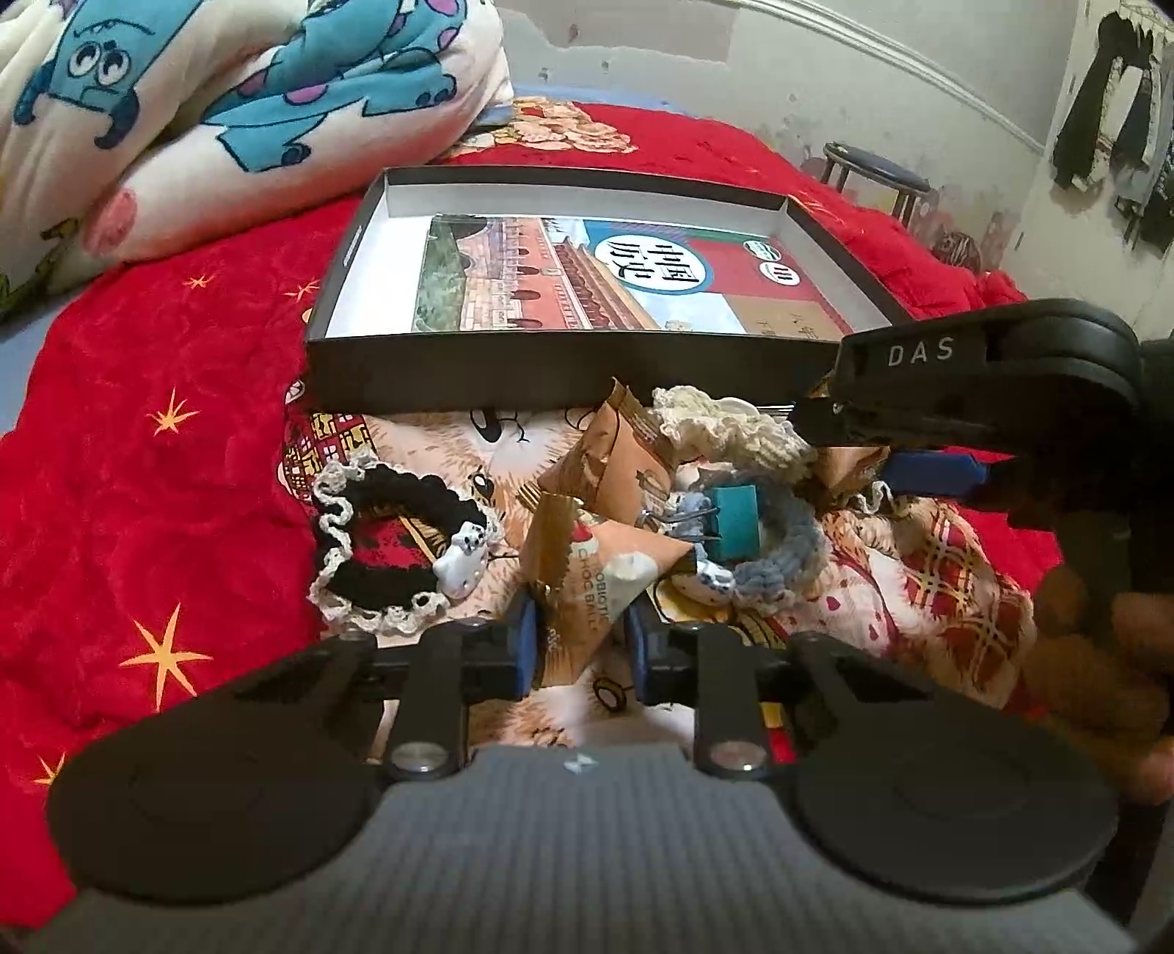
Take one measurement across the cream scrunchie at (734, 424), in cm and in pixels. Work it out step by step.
Real span ≈ 6.3 cm
Edge pixels: (655, 417), (814, 450)
Span in the image = sqrt((814 - 655)^2 + (450 - 417)^2) = 162 px
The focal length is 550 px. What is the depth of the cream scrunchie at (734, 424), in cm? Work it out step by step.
Depth = focal length * real span / span in the image = 550 * 6.3 / 162 = 21.4 cm
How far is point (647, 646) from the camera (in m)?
0.10
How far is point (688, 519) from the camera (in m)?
0.19
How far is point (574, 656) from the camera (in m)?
0.14
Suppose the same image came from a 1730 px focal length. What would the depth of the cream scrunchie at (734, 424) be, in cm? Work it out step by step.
Depth = focal length * real span / span in the image = 1730 * 6.3 / 162 = 67.3 cm
